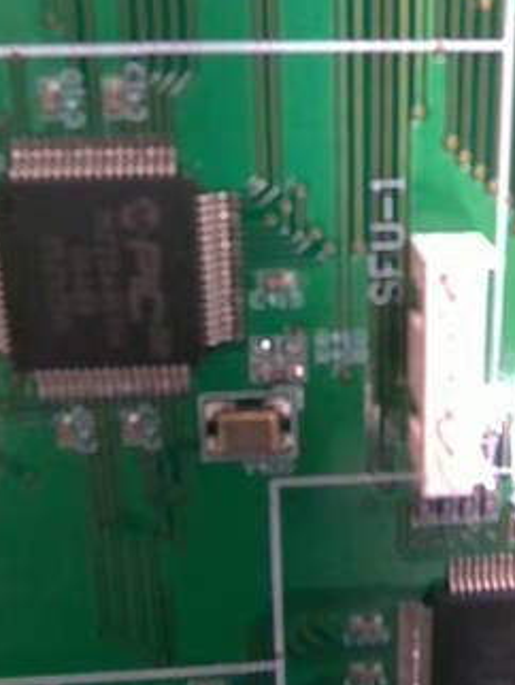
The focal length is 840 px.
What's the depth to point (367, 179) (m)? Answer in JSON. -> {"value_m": 0.042}
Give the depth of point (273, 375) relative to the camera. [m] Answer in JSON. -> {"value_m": 0.046}
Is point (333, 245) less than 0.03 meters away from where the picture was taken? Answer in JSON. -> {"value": false}
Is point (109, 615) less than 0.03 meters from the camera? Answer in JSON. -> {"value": false}
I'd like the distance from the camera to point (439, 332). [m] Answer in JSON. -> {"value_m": 0.041}
